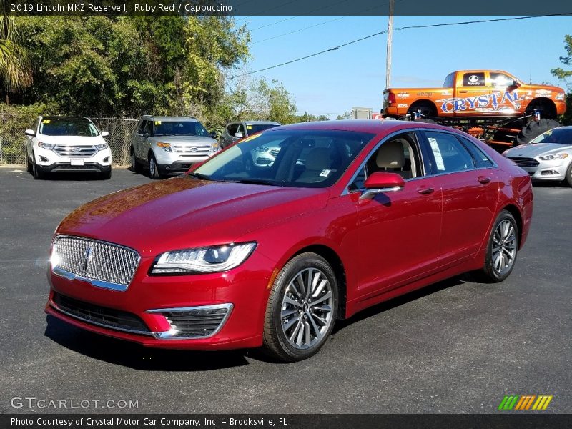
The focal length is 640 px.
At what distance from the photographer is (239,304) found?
3947 mm

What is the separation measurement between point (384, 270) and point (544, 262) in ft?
11.5

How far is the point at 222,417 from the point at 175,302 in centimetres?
74

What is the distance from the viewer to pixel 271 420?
351 cm

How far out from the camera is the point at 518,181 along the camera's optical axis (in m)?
6.78

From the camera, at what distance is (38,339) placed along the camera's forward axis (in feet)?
15.6

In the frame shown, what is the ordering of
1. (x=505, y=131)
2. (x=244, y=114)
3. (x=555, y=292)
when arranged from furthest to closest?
(x=244, y=114), (x=505, y=131), (x=555, y=292)

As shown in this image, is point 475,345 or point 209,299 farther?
point 475,345

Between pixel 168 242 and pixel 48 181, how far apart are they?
1404cm

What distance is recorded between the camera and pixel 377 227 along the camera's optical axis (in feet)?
16.0

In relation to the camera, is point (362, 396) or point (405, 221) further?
point (405, 221)

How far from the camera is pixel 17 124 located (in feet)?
69.5

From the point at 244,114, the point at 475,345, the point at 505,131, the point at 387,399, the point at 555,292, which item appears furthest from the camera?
the point at 244,114

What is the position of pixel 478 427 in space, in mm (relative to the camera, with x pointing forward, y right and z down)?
(3475, 1044, 1152)

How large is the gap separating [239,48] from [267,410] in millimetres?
25245

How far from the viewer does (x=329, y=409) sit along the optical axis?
12.0 feet

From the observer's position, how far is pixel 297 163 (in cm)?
526

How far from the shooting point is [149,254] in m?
3.89

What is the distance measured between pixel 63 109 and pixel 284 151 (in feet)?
67.0

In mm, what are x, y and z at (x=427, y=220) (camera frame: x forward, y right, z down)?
(5391, 1187, 51)

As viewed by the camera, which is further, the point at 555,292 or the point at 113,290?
the point at 555,292

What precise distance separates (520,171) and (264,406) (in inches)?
177

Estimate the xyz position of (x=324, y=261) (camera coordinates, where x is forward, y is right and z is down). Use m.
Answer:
(4.48, 0.27, 0.33)
